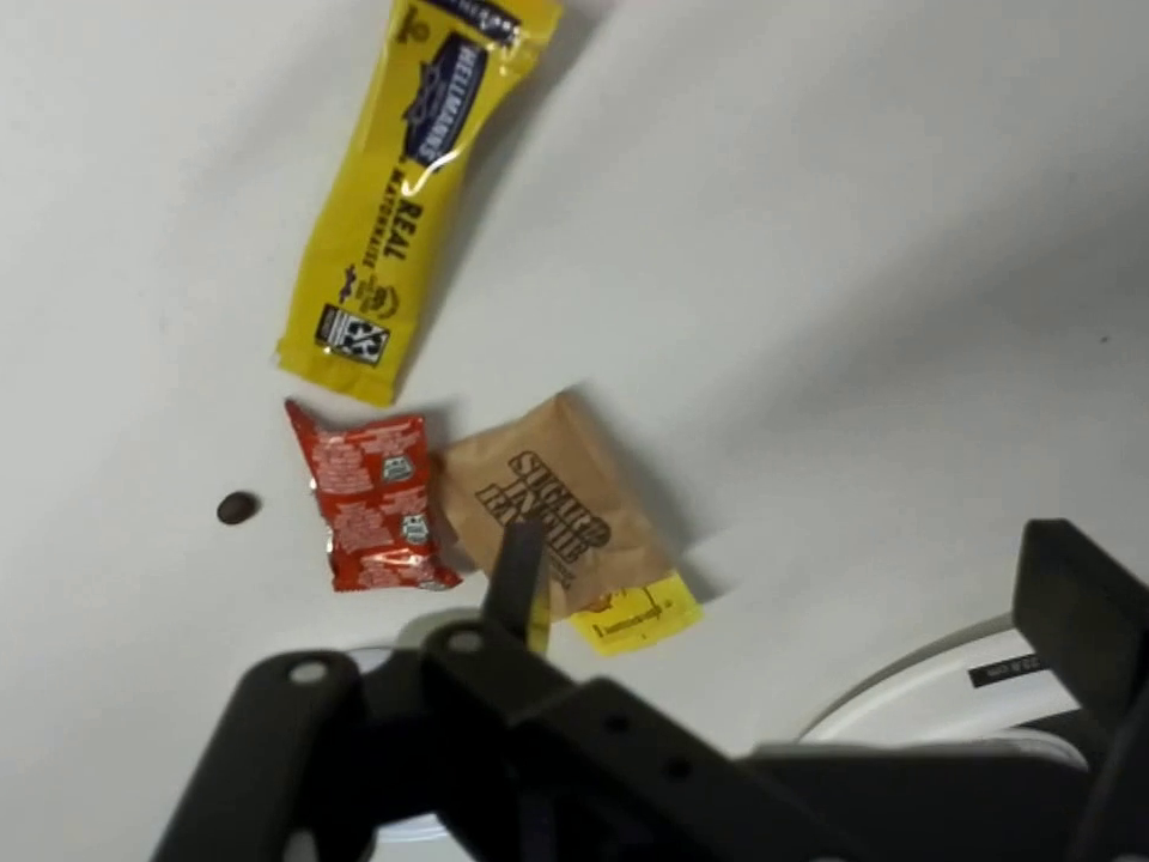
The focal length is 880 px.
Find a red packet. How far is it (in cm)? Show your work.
Position in the image: (380, 515)
Edges: (318, 505), (429, 480)
Size in pixels = sqrt((429 - 318)**2 + (505 - 480)**2) = 114 px
Physical size ~ 3.0 cm
Distance = focal length * physical size / size in pixels = 880 * 3.0 / 114 = 23.2 cm
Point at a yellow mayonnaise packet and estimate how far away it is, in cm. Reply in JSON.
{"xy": [391, 198], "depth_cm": 18.2}
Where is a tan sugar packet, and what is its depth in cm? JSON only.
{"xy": [547, 491], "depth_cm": 22.9}
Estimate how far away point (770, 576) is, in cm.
27.0
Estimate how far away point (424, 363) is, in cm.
21.6
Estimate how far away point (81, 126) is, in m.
0.177
